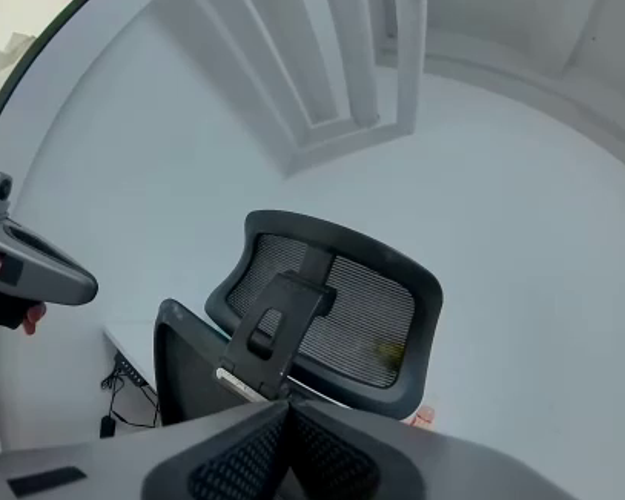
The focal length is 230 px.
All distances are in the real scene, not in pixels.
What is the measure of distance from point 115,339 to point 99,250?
0.252 metres

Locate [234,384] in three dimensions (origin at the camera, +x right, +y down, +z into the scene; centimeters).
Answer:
(-7.4, 12.6, 18.8)

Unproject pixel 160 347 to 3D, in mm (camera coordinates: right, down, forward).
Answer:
(-251, 154, 313)

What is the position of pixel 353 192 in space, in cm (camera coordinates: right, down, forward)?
(16.6, -23.2, 93.6)

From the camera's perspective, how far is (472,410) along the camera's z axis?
614 mm

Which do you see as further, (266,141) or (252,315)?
(266,141)

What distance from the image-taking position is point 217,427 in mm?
65

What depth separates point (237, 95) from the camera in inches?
27.26

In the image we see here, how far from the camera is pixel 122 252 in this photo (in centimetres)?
52.5

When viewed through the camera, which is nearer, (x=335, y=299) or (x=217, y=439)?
(x=217, y=439)

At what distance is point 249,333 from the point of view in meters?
0.202

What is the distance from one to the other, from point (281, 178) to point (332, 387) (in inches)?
38.19

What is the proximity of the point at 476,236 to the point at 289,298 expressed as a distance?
84.8cm

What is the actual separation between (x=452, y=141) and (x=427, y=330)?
3.243 ft

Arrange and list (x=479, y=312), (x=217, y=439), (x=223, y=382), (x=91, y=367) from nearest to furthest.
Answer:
(x=217, y=439) < (x=223, y=382) < (x=91, y=367) < (x=479, y=312)

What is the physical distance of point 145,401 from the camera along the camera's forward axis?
0.566m

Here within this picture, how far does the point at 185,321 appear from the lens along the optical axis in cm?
28.1

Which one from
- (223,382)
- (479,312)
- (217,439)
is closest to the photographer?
(217,439)

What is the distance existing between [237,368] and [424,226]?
2.714 feet

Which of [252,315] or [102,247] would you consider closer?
[252,315]

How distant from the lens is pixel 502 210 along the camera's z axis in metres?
0.773

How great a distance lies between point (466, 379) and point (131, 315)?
1.145m

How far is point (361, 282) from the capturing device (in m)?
0.233
